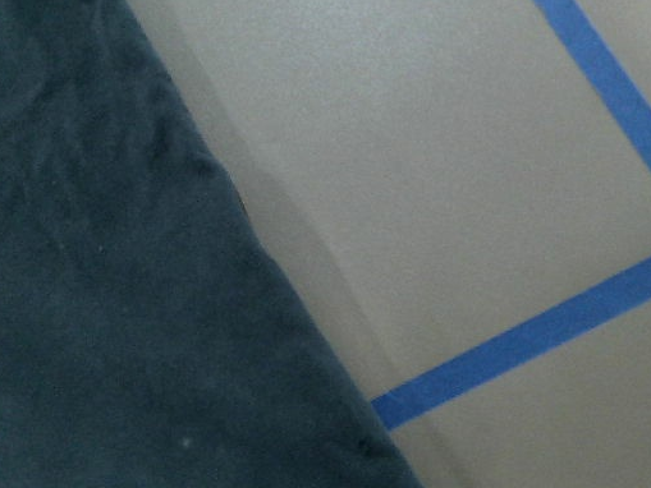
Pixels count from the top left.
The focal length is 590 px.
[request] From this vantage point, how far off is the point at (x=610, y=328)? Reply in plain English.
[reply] The point at (x=610, y=328) sits 162 mm from the camera.
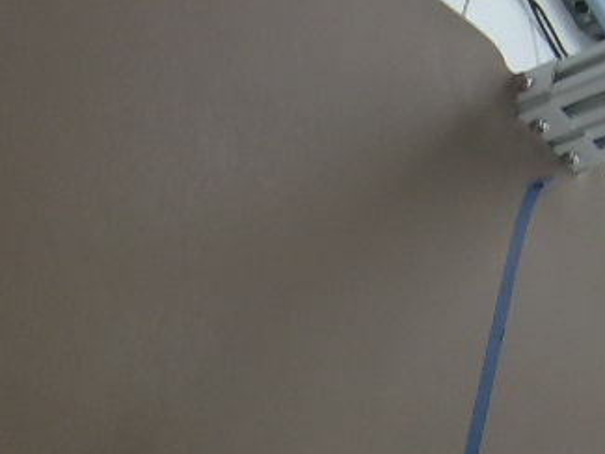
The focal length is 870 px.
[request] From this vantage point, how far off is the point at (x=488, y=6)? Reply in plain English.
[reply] The point at (x=488, y=6) sits 737 mm from the camera.
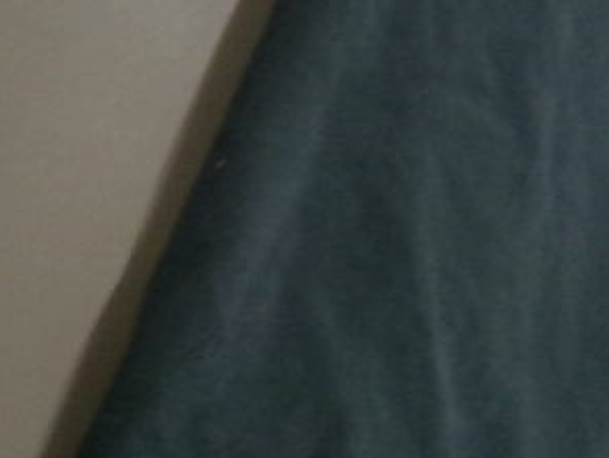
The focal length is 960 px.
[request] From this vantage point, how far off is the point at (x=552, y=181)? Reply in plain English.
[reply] The point at (x=552, y=181) sits 382 mm from the camera.
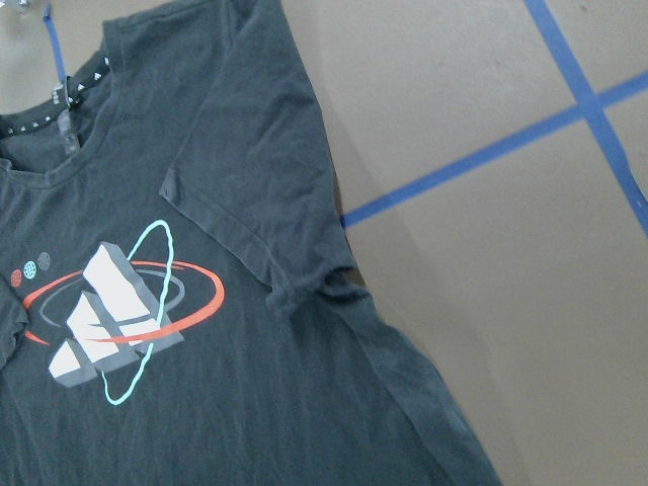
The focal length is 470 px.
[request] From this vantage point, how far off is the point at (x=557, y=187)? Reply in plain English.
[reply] The point at (x=557, y=187) sits 274 mm from the camera.
